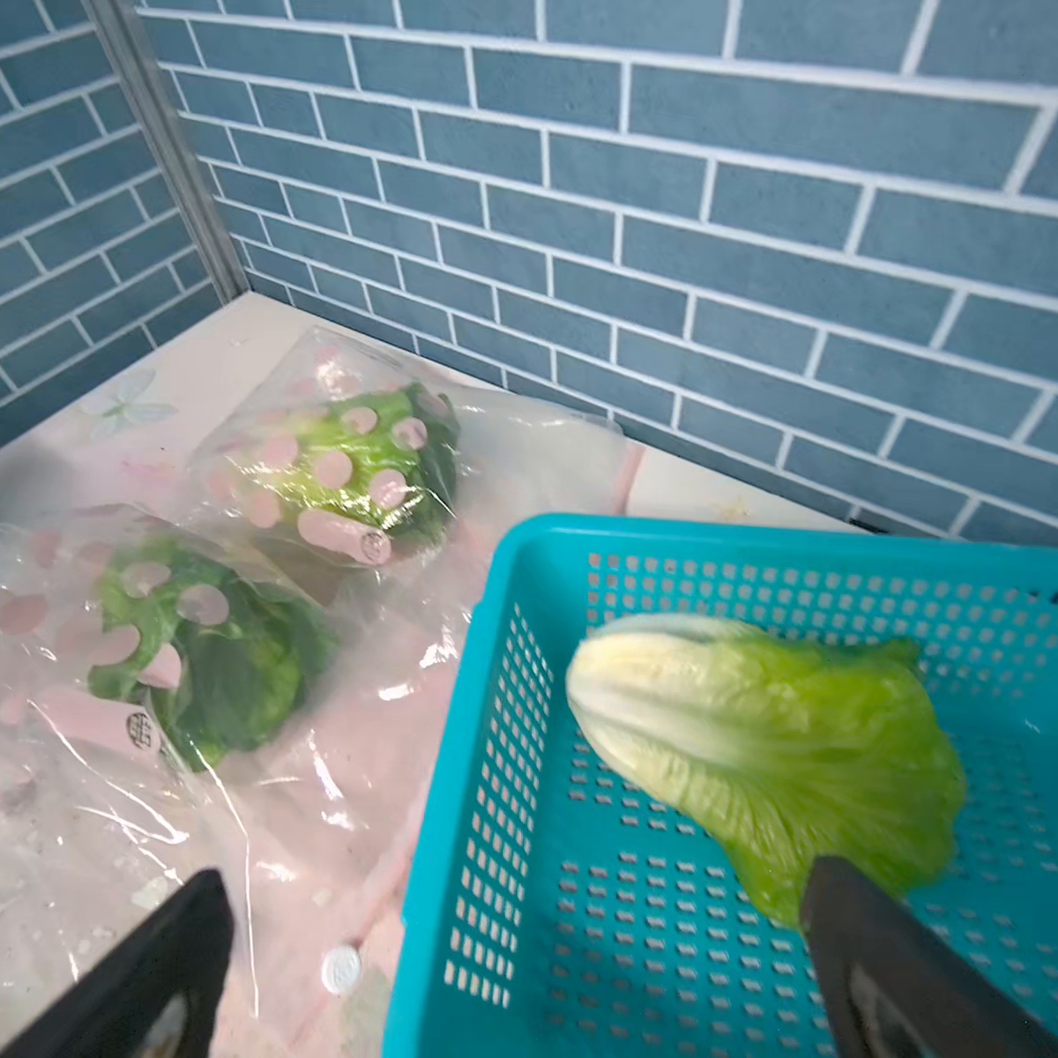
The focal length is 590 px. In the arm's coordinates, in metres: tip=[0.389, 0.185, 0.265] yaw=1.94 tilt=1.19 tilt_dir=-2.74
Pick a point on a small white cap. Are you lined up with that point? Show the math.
Small white cap: at (340, 967)
Going straight down, the gripper lands at: (548, 1035)
Error right in the image ≈ -0.106 m
Error up in the image ≈ 0.027 m
Image right, in the arm's axes = (cos(yaw), sin(yaw)) = (cos(1.94), sin(1.94)) = (-0.361, 0.933)
Image up, in the arm's axes = (-sin(yaw), cos(yaw)) = (-0.933, -0.361)
Move = error right × image right + error up × image up = -0.106 × (-0.361, 0.933) + 0.027 × (-0.933, -0.361) = (0.013, -0.109) m
Target = tip + move = (0.389, 0.185) + (0.013, -0.109) = (0.402, 0.076) m
Length of the move = √(0.013² + (-0.109)²) = 0.110 m
Lined up (within 0.02 m)? 0.110 ≥ 0.02, so no
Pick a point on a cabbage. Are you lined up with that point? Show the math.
Cabbage: at (787, 740)
Going straight down, the gripper lands at: (548, 1035)
Error right in the image ≈ 0.115 m
Error up in the image ≈ 0.094 m
Image right, in the arm's axes = (cos(yaw), sin(yaw)) = (cos(1.94), sin(1.94)) = (-0.361, 0.933)
Image up, in the arm's axes = (-sin(yaw), cos(yaw)) = (-0.933, -0.361)
Move = error right × image right + error up × image up = 0.115 × (-0.361, 0.933) + 0.094 × (-0.933, -0.361) = (-0.129, 0.073) m
Target = tip + move = (0.389, 0.185) + (-0.129, 0.073) = (0.260, 0.258) m
Length of the move = √((-0.129)² + 0.073²) = 0.148 m
Lined up (within 0.02 m)? 0.148 ≥ 0.02, so no
